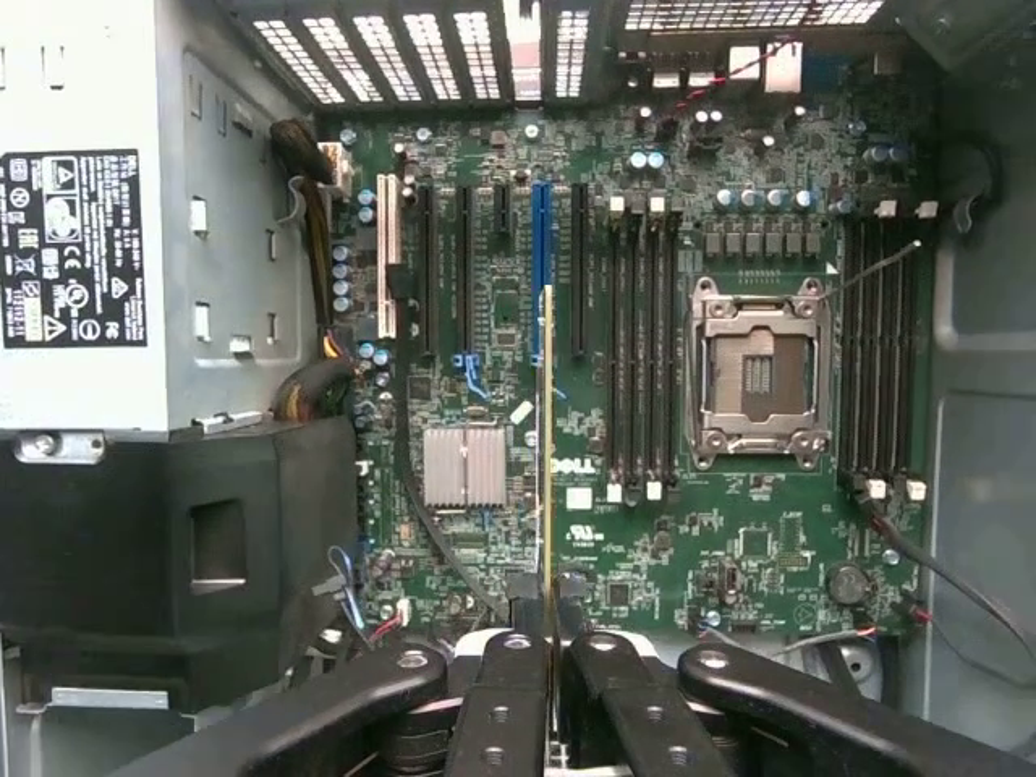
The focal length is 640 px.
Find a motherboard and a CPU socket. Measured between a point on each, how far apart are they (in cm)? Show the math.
Motherboard: pixel (732, 381), depth: about 34.1 cm
CPU socket: pixel (756, 348), depth: about 33.9 cm
Gap in the image plane: about 2.1 cm
Depth gap = 34.1 - 33.9 = 0.2 cm
Total distance = sqrt(gap in the image plane^2 + depth gap^2) = sqrt(2.1^2 + 0.2^2) = 2.1 cm
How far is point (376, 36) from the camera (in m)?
0.265
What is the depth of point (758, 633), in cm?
35.3
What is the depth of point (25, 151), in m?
0.207
